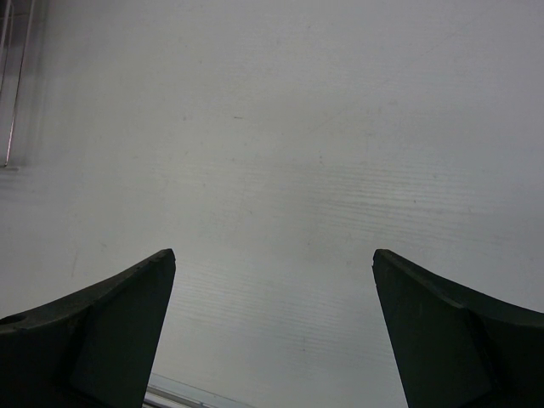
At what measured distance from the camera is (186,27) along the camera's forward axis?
37.2 cm

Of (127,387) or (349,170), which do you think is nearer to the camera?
(127,387)

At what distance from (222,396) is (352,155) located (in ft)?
0.84

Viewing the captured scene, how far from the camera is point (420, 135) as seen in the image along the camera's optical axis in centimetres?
29.1

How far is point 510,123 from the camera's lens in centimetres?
27.3

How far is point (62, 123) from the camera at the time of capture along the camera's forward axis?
15.96 inches

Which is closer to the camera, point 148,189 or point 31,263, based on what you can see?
point 148,189

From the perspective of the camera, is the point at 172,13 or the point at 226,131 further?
the point at 172,13

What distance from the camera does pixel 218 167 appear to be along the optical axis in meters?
0.34

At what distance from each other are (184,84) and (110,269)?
21.7 cm

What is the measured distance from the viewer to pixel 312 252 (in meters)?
0.30

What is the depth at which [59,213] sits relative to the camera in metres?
0.39

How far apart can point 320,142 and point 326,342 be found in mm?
181

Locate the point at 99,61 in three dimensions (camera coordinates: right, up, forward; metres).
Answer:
(-0.215, 0.175, 0.401)

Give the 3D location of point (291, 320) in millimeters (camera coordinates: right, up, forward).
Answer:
(14, -104, 303)

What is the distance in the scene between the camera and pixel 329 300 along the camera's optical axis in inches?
11.65

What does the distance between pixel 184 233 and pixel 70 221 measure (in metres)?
0.15

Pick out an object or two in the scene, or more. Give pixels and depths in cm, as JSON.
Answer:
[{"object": "rack", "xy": [10, 93], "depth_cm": 43.5}]
